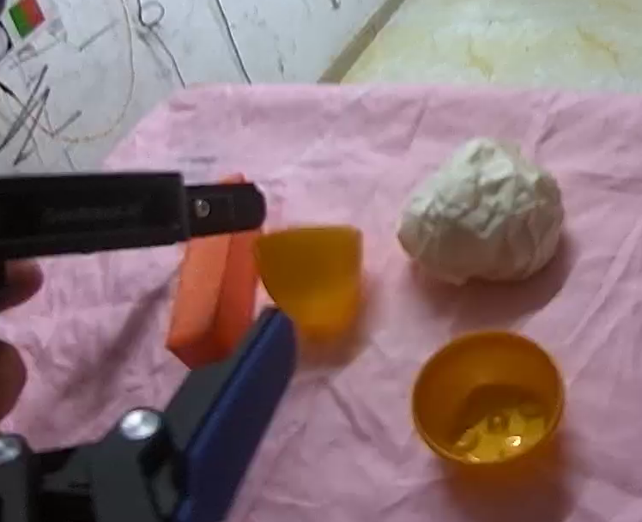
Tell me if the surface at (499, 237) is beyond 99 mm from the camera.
yes

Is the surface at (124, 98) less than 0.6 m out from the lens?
no

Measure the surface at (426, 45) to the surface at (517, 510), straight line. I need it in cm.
200.9 cm

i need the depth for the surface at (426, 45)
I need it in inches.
74.5 in

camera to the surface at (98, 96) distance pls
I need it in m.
1.117 m

